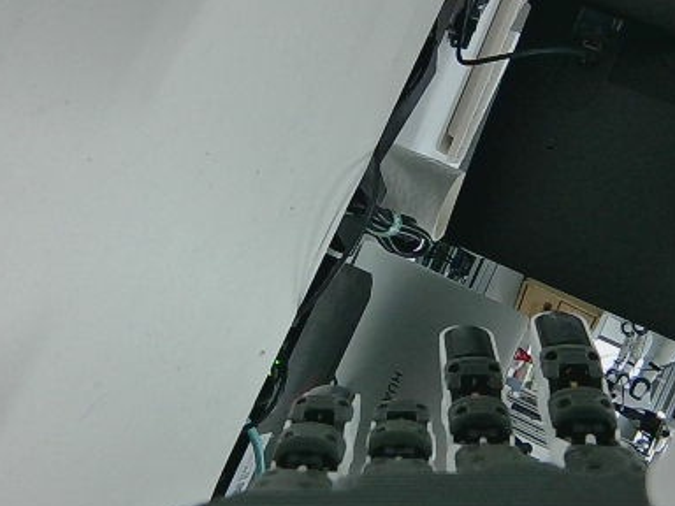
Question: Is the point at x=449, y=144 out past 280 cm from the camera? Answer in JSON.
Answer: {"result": false}

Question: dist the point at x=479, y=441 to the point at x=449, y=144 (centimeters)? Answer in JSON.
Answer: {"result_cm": 95.2}

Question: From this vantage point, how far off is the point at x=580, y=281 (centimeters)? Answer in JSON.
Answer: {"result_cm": 78.1}

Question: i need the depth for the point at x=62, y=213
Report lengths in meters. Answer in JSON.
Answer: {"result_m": 0.319}

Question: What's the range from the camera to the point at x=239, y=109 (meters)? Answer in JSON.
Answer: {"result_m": 0.404}

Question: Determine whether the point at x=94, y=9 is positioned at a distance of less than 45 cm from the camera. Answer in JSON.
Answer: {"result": true}

